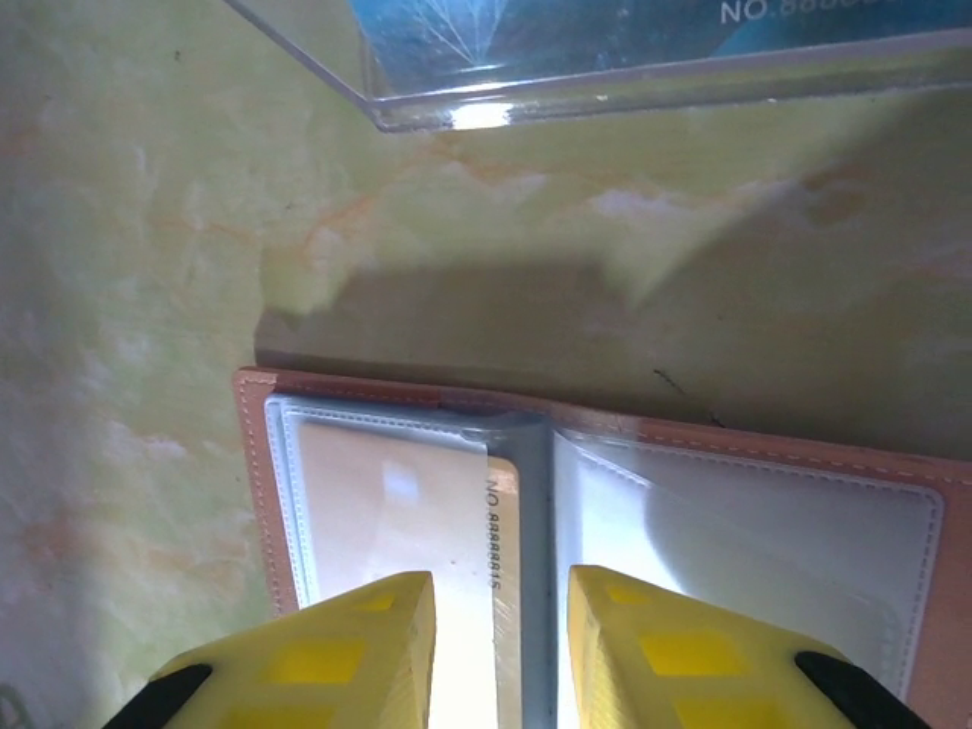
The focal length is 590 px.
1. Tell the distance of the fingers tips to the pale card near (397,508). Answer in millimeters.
40 mm
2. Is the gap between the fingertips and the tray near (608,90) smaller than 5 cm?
No
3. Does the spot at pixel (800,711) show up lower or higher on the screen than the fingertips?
Lower
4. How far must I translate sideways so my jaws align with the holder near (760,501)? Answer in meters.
0.042 m right
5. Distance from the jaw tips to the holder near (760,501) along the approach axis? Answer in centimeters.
0.8 cm
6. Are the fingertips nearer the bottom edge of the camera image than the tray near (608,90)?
Yes
